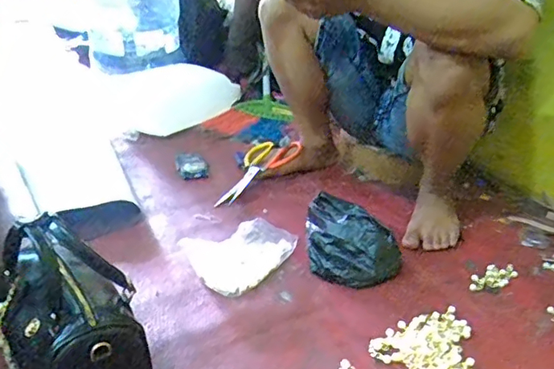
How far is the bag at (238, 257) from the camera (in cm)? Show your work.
Edges: (192, 268), (297, 238)
Actual span: about 19.3 cm
Span in the image = sqrt((297 - 192)^2 + (268 - 238)^2) = 109 px
Focal length: about 510 px
Distance from the camera = focal length * actual span / span in the image = 510 * 19.3 / 109 = 90.3 cm
